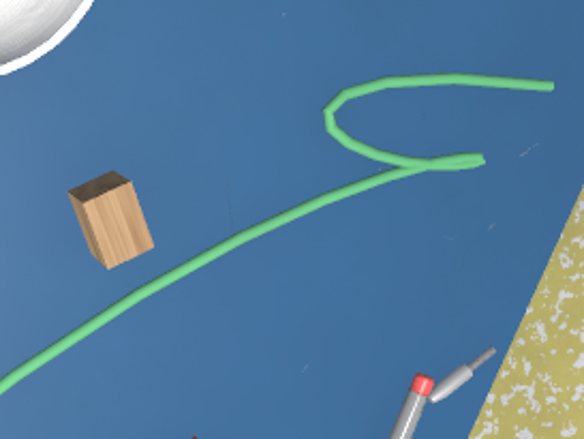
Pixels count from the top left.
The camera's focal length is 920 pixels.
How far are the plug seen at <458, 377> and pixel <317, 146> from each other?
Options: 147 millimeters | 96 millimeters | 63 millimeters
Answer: 147 millimeters
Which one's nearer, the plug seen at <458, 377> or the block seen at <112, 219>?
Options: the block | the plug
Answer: the block
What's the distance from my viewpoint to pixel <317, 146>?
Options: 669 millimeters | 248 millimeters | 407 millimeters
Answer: 407 millimeters
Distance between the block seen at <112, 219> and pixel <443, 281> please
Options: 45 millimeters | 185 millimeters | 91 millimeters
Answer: 185 millimeters
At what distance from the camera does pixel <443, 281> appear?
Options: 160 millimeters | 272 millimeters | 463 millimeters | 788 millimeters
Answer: 463 millimeters
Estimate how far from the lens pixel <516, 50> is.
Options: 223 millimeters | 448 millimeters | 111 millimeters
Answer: 448 millimeters
